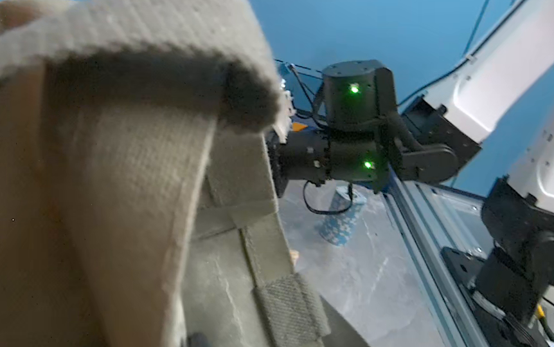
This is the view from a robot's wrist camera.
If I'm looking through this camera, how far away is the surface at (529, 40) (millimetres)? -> 472 millimetres.
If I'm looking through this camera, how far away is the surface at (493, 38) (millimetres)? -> 492 millimetres.
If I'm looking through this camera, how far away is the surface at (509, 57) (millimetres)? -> 480 millimetres.
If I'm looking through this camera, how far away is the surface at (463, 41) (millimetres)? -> 821 millimetres.
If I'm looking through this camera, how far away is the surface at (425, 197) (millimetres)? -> 865 millimetres.
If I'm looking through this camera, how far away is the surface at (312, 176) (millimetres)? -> 534 millimetres.
